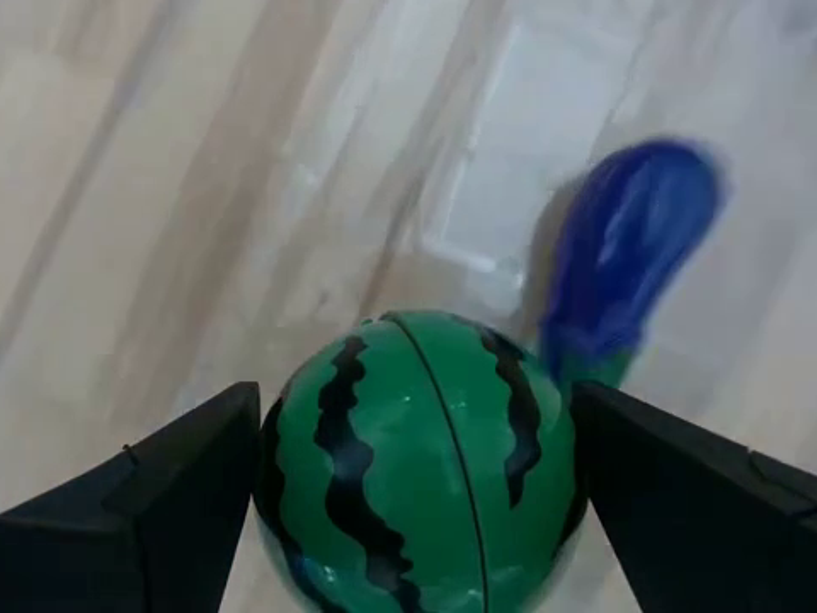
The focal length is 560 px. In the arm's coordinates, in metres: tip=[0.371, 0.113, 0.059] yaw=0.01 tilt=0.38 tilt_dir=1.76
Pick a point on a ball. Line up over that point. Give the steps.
Ball: at (308, 435)
Where the gripper would land: (408, 401)
Error right in the image ≈ -0.015 m
Error up in the image ≈ -0.001 m
Image right, in the arm's axes = (cos(yaw), sin(yaw)) = (cos(0.01), sin(0.01)) = (1.000, 0.010)
Image up, in the arm's axes = (-sin(yaw), cos(yaw)) = (-0.010, 1.000)
Move = error right × image right + error up × image up = -0.015 × (1.000, 0.010) + (-0.001) × (-0.010, 1.000) = (-0.015, -0.001) m
New position = tip + move = (0.371, 0.113) + (-0.015, -0.001) = (0.356, 0.112) m
Length of the move = √((-0.015)² + (-0.001)²) = 0.015 m
Lined up before the move (within 0.02 m)? 0.015 < 0.02, so yes
